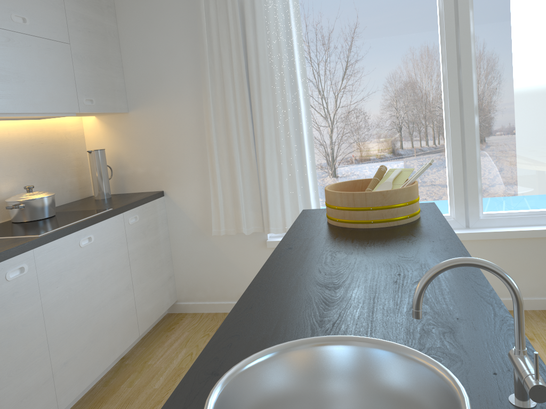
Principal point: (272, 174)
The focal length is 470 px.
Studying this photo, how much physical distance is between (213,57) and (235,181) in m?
0.86

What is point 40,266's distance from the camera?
219 cm

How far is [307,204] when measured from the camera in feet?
10.5

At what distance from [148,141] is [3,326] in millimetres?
1768

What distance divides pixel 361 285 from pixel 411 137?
219 centimetres

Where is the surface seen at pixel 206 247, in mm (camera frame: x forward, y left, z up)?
(3502, 493, -543)

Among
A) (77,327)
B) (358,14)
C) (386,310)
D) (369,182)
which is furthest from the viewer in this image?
(358,14)

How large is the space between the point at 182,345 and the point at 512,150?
2.49 m

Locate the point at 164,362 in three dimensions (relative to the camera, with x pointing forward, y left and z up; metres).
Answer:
(2.85, 0.66, -1.14)

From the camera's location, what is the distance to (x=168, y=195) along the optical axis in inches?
138

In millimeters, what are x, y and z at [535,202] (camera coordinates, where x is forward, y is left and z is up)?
(3083, -1712, -179)

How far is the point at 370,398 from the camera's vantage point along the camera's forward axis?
89cm

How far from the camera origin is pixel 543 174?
10.0 feet

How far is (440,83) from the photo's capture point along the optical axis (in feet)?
10.2

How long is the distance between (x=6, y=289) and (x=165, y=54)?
6.43ft

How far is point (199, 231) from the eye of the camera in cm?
350

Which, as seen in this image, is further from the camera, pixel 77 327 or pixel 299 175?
pixel 299 175

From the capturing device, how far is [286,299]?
1.15 meters

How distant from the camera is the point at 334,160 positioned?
332 centimetres

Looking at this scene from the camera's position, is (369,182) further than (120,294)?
No

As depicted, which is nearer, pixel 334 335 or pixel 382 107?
pixel 334 335

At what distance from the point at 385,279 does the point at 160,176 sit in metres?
2.56

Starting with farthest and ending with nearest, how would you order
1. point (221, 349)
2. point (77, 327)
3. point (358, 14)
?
point (358, 14) > point (77, 327) > point (221, 349)
